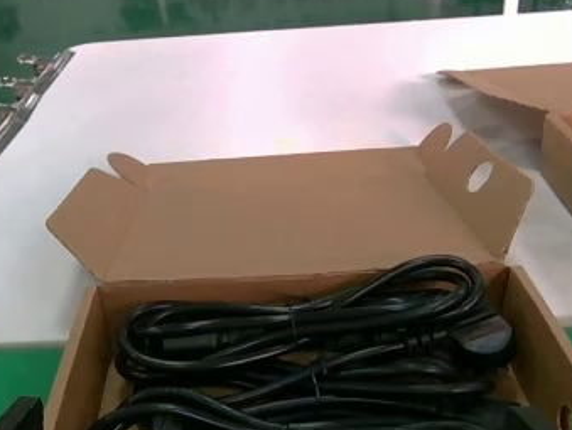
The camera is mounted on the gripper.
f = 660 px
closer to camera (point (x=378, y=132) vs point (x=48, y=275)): point (x=48, y=275)
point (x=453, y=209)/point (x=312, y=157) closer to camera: point (x=453, y=209)
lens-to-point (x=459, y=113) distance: 61.5 centimeters
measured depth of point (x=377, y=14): 297.6 centimeters
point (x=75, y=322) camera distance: 34.8 centimeters
